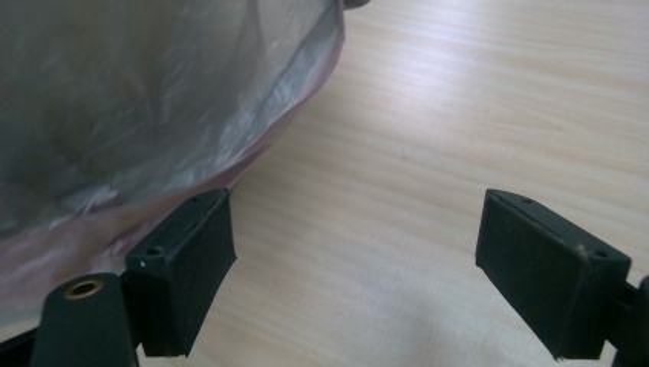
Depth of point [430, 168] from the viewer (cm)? Around 17.7 cm.
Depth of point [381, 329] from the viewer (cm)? Around 13.8 cm.
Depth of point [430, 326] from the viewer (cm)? Around 13.8 cm.
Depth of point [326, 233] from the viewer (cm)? Around 16.2 cm.
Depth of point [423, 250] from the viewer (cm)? Around 15.4 cm.
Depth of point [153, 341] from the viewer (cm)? Around 6.5 cm.
